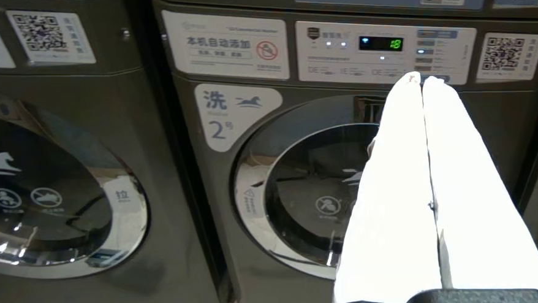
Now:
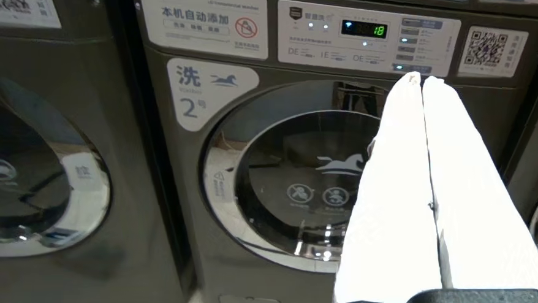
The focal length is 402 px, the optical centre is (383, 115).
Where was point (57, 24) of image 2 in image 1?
[92, 60]
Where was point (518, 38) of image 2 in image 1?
[535, 42]
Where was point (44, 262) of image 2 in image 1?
[92, 282]
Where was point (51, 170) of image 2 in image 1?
[93, 194]
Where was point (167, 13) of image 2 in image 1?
[192, 42]
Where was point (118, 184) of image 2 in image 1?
[155, 205]
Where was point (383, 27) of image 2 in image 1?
[399, 40]
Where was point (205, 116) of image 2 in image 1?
[233, 136]
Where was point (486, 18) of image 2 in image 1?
[500, 23]
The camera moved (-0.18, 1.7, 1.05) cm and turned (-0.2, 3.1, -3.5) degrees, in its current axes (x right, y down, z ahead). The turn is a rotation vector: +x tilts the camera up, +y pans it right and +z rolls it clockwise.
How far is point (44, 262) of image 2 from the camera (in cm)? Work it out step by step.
Same point in image 1: (92, 282)
Lens distortion: small
With the camera's turn undone = (92, 282) rotated by (0.2, -3.1, 3.5) degrees = (48, 268)
Parallax in y = 268 - 262 = 6 px, too small to triangulate
Depth by eye ≈ 94.1 cm
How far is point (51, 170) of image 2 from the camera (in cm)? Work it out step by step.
Same point in image 1: (93, 194)
Lens distortion: small
With the camera's turn undone = (93, 194) rotated by (0.2, -3.1, 3.5) degrees = (54, 177)
Parallax in y = 177 - 170 = 7 px, too small to triangulate
Depth by eye ≈ 78.9 cm
